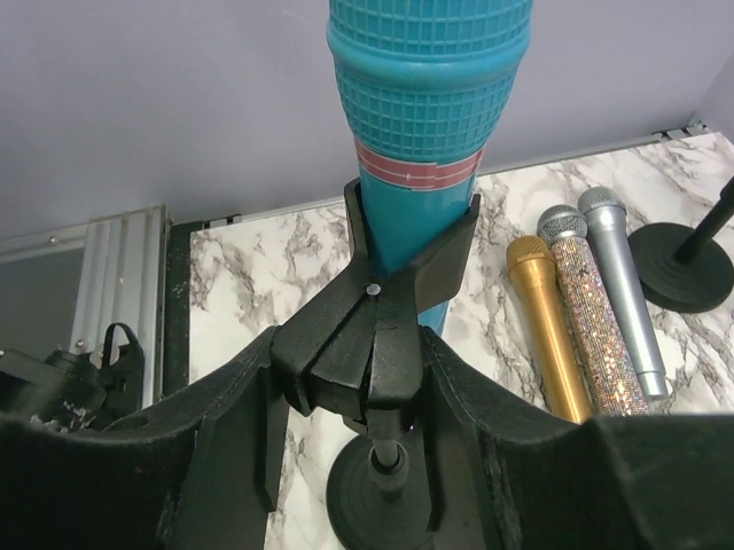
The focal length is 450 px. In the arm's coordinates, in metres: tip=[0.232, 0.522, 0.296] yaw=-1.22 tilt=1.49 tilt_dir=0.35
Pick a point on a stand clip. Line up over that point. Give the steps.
Stand clip: at (369, 332)
Where the gripper would land: (351, 336)
Offset right in the picture ≈ 0.007 m
Offset up in the picture ≈ -0.015 m
Picture right, in the arm's axes = (cos(yaw), sin(yaw)) = (cos(-1.22), sin(-1.22)) = (0.344, -0.939)
Picture up, in the arm's axes = (-sin(yaw), cos(yaw)) = (0.939, 0.344)
Move = offset right × picture right + offset up × picture up = 0.007 × (0.344, -0.939) + (-0.015) × (0.939, 0.344) = (-0.012, -0.012) m
Goal = tip + move = (0.232, 0.522) + (-0.012, -0.012) = (0.220, 0.510) m
Distance to move = √((-0.012)² + (-0.012)²) = 0.017 m
Lined up already (within 0.02 m)? 0.017 < 0.02, so yes
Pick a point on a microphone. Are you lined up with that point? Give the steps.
Microphone: at (430, 92)
Where the gripper would land: (351, 336)
Offset right in the picture ≈ 0.022 m
Offset up in the picture ≈ 0.012 m
Picture right, in the arm's axes = (cos(yaw), sin(yaw)) = (cos(-1.22), sin(-1.22)) = (0.344, -0.939)
Picture up, in the arm's axes = (-sin(yaw), cos(yaw)) = (0.939, 0.344)
Move = offset right × picture right + offset up × picture up = 0.022 × (0.344, -0.939) + 0.012 × (0.939, 0.344) = (0.019, -0.017) m
Goal = tip + move = (0.232, 0.522) + (0.019, -0.017) = (0.251, 0.505) m
Distance to move = √(0.019² + (-0.017)²) = 0.025 m
Lined up (within 0.02 m)? 0.025 ≥ 0.02, so no
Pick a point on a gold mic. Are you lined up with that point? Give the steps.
Gold mic: at (548, 327)
Where the gripper would land: (351, 336)
Offset right in the picture ≈ 0.163 m
Offset up in the picture ≈ 0.130 m
Picture right, in the arm's axes = (cos(yaw), sin(yaw)) = (cos(-1.22), sin(-1.22)) = (0.344, -0.939)
Picture up, in the arm's axes = (-sin(yaw), cos(yaw)) = (0.939, 0.344)
Move = offset right × picture right + offset up × picture up = 0.163 × (0.344, -0.939) + 0.130 × (0.939, 0.344) = (0.178, -0.108) m
Goal = tip + move = (0.232, 0.522) + (0.178, -0.108) = (0.410, 0.414) m
Distance to move = √(0.178² + (-0.108)²) = 0.208 m
Lined up (within 0.02 m)? 0.208 ≥ 0.02, so no
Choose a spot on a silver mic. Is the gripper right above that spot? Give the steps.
Silver mic: at (625, 298)
Where the gripper would land: (351, 336)
Offset right in the picture ≈ 0.242 m
Offset up in the picture ≈ 0.157 m
Picture right, in the arm's axes = (cos(yaw), sin(yaw)) = (cos(-1.22), sin(-1.22)) = (0.344, -0.939)
Picture up, in the arm's axes = (-sin(yaw), cos(yaw)) = (0.939, 0.344)
Move = offset right × picture right + offset up × picture up = 0.242 × (0.344, -0.939) + 0.157 × (0.939, 0.344) = (0.231, -0.173) m
Goal = tip + move = (0.232, 0.522) + (0.231, -0.173) = (0.463, 0.349) m
Distance to move = √(0.231² + (-0.173)²) = 0.289 m
Lined up (within 0.02 m)? 0.289 ≥ 0.02, so no
